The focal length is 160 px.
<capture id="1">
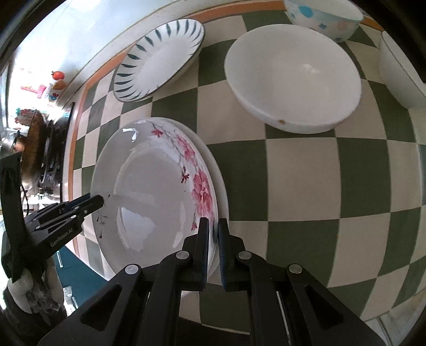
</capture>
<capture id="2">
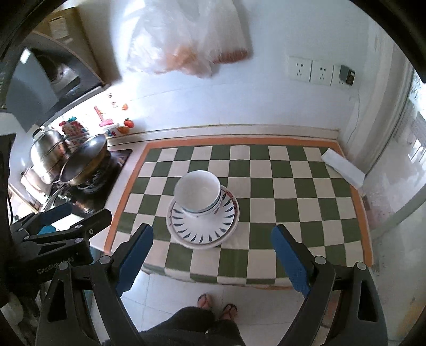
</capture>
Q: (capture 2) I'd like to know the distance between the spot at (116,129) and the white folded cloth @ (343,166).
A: 105.0 cm
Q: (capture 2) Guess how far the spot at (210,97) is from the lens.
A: 56.0 cm
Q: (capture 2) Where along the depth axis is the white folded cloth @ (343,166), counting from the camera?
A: 46.5 cm
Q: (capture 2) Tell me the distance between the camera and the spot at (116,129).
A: 72.7 cm
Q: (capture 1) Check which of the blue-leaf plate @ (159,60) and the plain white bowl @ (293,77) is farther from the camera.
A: The blue-leaf plate
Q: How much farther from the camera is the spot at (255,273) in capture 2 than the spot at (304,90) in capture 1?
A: 23.8 cm
